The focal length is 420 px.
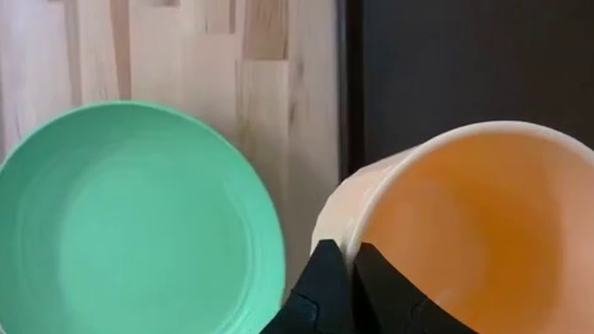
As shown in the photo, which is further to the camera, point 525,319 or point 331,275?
point 525,319

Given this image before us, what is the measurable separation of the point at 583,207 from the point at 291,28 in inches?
10.75

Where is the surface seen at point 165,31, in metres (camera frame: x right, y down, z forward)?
(-0.108, -0.112, 0.357)

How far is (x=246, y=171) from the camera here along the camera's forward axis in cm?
32.0

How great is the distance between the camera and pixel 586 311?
0.379ft

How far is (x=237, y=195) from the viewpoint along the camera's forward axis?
0.34 metres

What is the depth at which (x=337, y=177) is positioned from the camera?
34.5 centimetres

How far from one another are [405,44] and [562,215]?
0.23 metres

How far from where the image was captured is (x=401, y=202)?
0.546ft

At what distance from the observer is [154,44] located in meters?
0.36

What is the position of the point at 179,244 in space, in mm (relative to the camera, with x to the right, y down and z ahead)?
(-101, 67, 361)

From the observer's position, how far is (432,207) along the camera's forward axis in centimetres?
16.8

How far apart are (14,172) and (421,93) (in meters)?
0.33

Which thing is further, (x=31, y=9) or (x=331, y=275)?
(x=31, y=9)

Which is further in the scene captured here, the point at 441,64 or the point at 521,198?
the point at 441,64

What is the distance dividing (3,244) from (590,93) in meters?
0.49

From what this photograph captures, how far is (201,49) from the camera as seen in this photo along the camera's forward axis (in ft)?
1.16

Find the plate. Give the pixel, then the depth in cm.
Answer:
[131, 237], 36.5 cm
